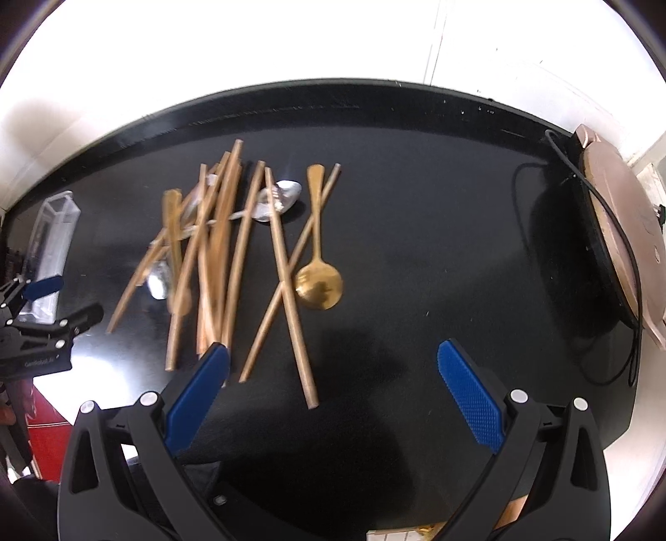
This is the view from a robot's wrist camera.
The point at (x=200, y=149) vs the gold spoon at (x=319, y=282): how much deeper into the scene is the first? A rough figure will do.
Answer: 56 millimetres
which one is more distant the point at (x=348, y=122) or the point at (x=326, y=317)
Answer: the point at (x=348, y=122)
depth check: the black counter at (x=416, y=187) beyond the point at (x=252, y=443)? Write 1 for yes and 0 for no.
Answer: 1
